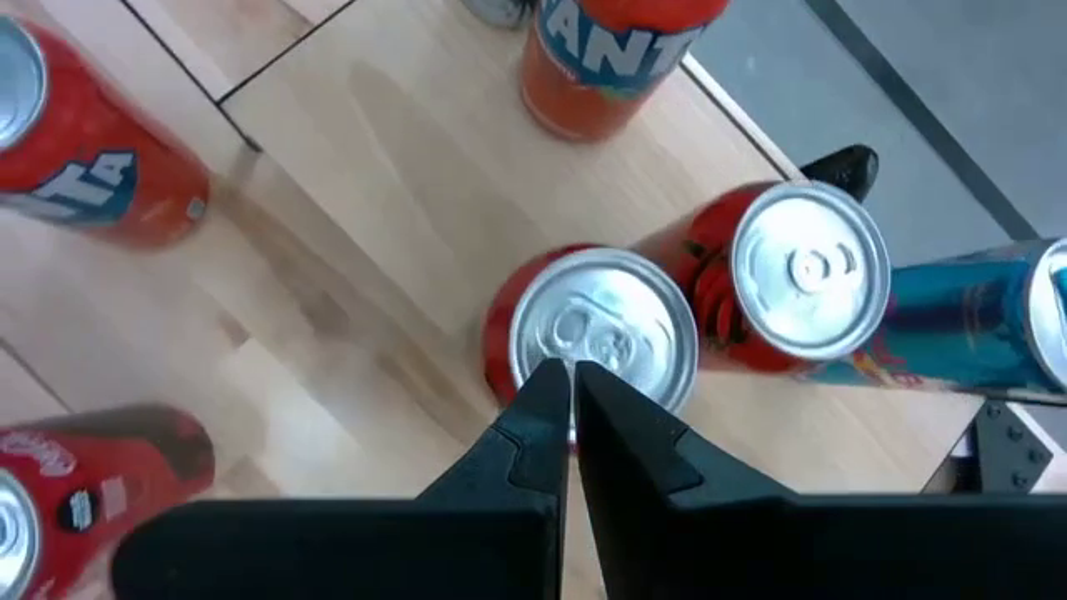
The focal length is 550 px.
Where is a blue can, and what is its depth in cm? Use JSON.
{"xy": [969, 335], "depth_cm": 18.0}
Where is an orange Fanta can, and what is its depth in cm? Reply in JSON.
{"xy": [606, 44], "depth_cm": 19.4}
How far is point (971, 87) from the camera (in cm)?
144.2
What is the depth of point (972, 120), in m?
1.43
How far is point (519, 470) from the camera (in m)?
0.06
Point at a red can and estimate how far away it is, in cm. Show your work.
Location: (102, 175)
Edge pixels: (68, 225), (111, 85)
Span in pixels = √((111 - 68)² + (225 - 85)²) = 146 px
Physical span ≈ 5.9 cm
Depth = focal length · physical span / span in pixels = 550 · 5.9 / 146 = 22.2 cm
